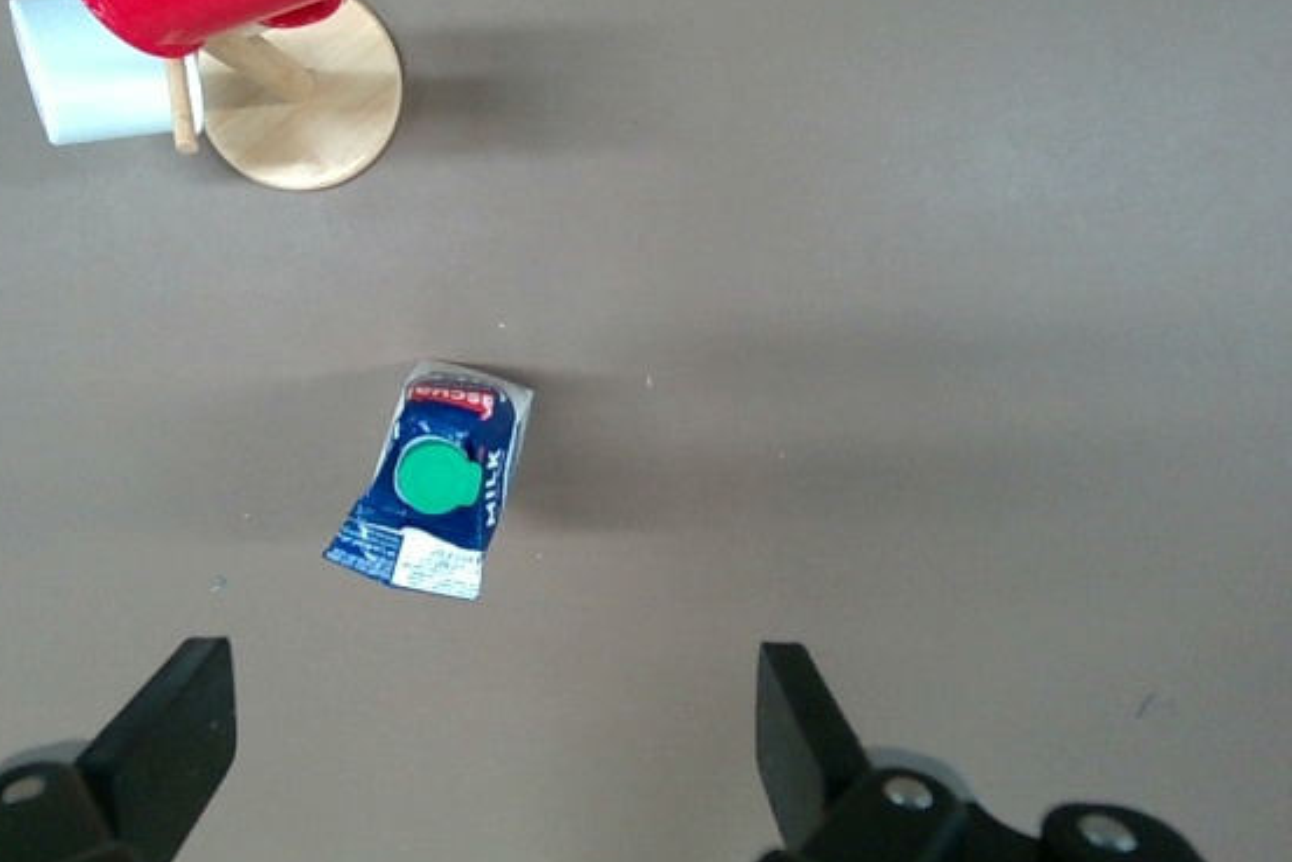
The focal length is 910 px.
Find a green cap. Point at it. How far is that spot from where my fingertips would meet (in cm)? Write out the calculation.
Where the fingertips would meet: at (494, 698), depth ≈ 16.4 cm
Green cap: at (438, 480), depth ≈ 38.6 cm
Forward = object depth − fingertip depth = 38.6 − 16.4 = 22.2 cm
Right of the fingertips ≈ -3.8 cm
Down from the fingertips ≈ -0.9 cm
Straight-line distance = √(forward² + right² + down²) = √(22.2² + (-3.8)² + (-0.9)²) = 22.5 cm
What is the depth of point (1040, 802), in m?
0.617
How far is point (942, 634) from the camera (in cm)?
60.2
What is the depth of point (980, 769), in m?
0.614
